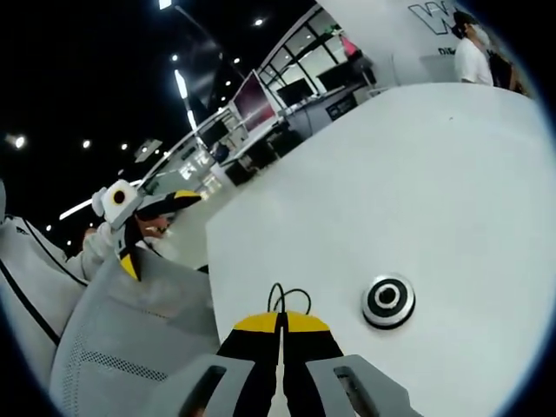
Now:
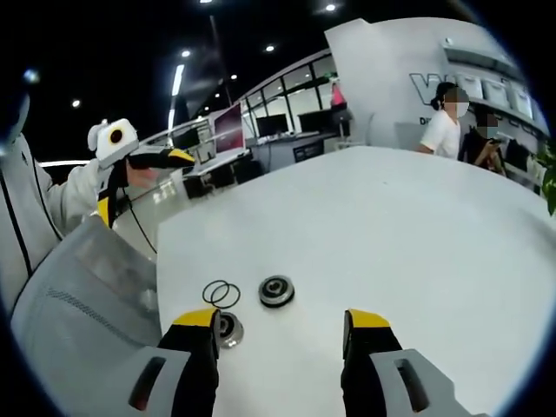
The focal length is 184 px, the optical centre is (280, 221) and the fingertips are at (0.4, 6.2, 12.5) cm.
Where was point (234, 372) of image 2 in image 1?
out of view
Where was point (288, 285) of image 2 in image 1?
[407, 290]
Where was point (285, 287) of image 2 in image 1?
[404, 295]
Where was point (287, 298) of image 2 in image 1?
[409, 314]
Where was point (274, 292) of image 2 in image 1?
[388, 306]
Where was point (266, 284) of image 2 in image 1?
[373, 294]
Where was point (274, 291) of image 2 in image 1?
[388, 305]
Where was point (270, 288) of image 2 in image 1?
[381, 301]
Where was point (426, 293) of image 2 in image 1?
out of view
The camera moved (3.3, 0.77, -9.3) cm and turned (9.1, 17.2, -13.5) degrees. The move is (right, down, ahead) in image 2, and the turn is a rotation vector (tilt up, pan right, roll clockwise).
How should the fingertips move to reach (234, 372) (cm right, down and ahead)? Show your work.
Match in image 1: out of view, so can't triangulate
Estimated depth ≈ 13.2 cm
Right of the camera ≈ -4.6 cm
Down from the camera ≈ 15.0 cm
From the fingertips = (right, down, depth) − fingertips = (-4.6, 15.0, 13.2) − (0.4, 6.2, 12.5) = (-5.0, 8.8, 0.7) cm
Between the fingers? no
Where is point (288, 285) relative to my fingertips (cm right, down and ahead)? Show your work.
Match in image 1: (407, 290)
Lens distortion: too large to triangulate
Estimated depth ≈ 20.4 cm
Right of the camera ≈ 1.0 cm
Down from the camera ≈ 7.4 cm
From the fingertips = (right, down, depth) − fingertips = (1.0, 7.4, 20.4) − (0.4, 6.2, 12.5) = (0.6, 1.2, 7.9) cm
Between the fingers? no
